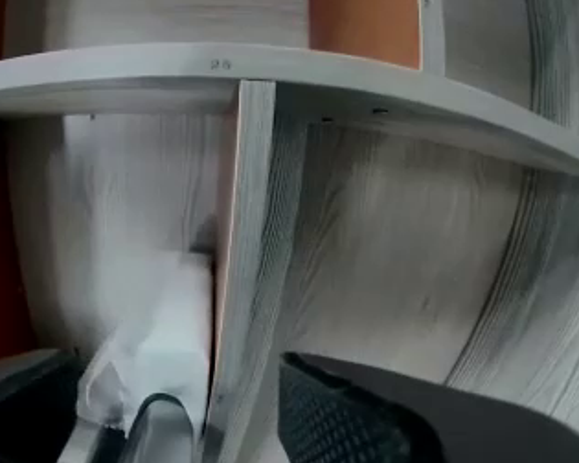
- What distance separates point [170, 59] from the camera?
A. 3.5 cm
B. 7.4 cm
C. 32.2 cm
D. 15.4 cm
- B. 7.4 cm
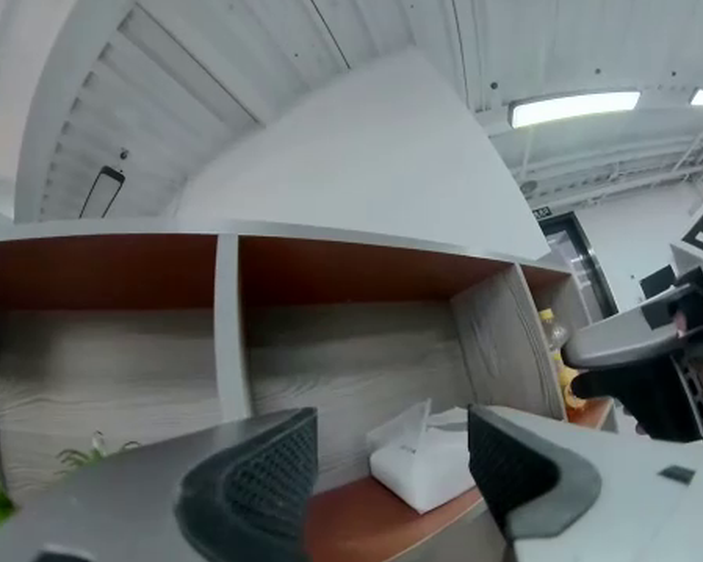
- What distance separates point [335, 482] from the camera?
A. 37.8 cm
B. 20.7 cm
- B. 20.7 cm
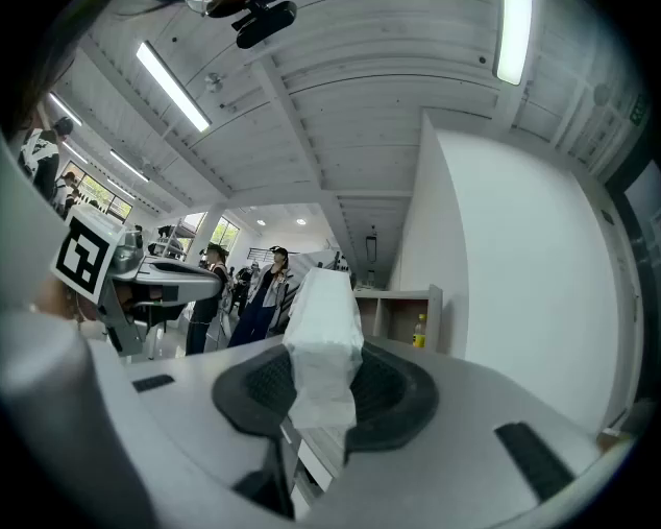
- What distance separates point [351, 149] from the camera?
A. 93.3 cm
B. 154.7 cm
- B. 154.7 cm
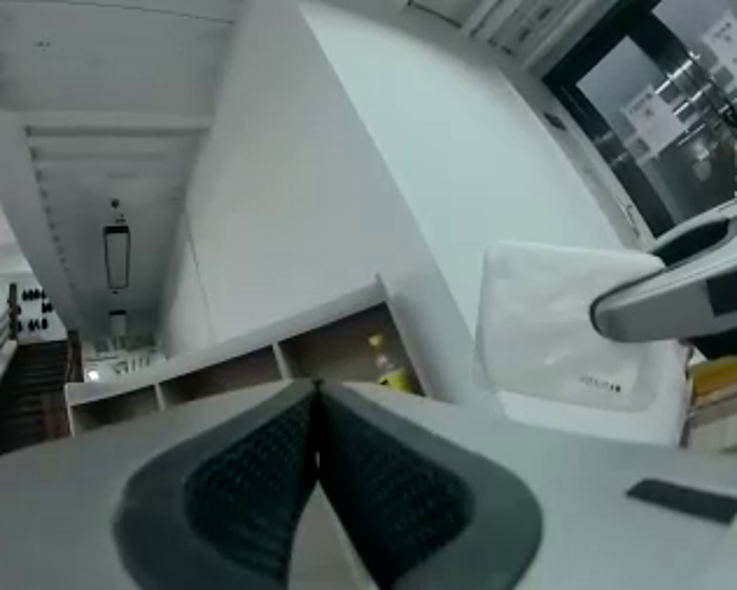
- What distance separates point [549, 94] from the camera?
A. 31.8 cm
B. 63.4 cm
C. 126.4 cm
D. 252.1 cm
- D. 252.1 cm
